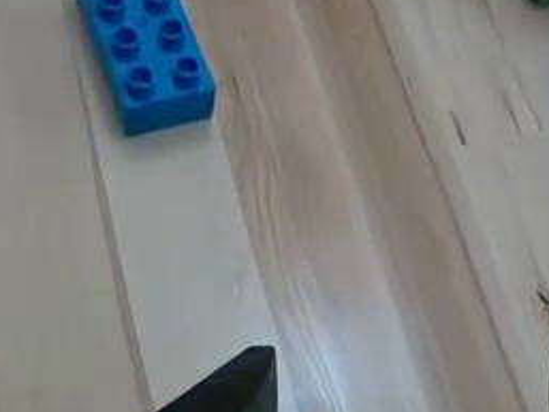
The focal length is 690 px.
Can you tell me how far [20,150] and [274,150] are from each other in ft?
0.28

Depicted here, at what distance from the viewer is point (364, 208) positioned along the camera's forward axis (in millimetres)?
255

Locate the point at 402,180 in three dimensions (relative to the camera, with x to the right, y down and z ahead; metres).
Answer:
(0.050, -0.010, 0.262)

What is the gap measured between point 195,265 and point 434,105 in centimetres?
11.7

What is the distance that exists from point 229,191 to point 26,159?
6.9 centimetres

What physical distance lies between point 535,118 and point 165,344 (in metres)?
0.18

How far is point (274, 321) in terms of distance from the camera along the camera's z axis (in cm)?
23.2

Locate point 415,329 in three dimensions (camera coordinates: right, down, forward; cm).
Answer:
(5.0, 4.4, 23.8)

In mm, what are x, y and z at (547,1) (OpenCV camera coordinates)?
(123, -92, 304)

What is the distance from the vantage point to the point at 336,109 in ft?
0.89

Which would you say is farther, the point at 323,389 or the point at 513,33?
the point at 513,33

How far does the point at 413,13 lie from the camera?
0.974 feet

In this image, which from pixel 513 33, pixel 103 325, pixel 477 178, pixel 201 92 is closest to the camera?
pixel 103 325

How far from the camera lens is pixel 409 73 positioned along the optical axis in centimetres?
28.3

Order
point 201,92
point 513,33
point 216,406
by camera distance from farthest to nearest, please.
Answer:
1. point 513,33
2. point 201,92
3. point 216,406

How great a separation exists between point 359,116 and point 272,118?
1.36 inches

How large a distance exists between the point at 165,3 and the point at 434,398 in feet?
0.54

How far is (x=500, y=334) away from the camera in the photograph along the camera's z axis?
0.24 m

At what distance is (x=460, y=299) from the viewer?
0.802 feet

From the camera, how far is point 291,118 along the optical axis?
0.27 metres

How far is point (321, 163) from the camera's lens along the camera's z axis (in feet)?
0.85

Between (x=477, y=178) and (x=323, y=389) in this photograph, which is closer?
(x=323, y=389)
